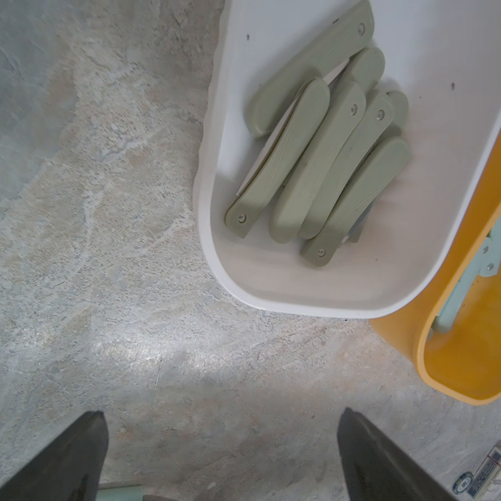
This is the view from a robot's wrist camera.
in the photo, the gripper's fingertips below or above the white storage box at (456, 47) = below
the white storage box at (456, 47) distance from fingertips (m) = 0.242
